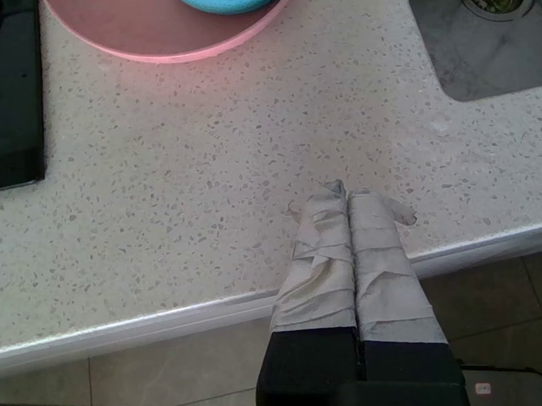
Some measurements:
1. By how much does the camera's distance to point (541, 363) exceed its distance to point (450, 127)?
My estimate is 30.0 in.
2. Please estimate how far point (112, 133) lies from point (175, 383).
Somewhere around 39.5 in.
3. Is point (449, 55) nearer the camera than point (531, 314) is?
yes
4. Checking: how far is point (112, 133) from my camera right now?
11.8 in from the camera.
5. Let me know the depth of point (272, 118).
Depth: 11.3 in.
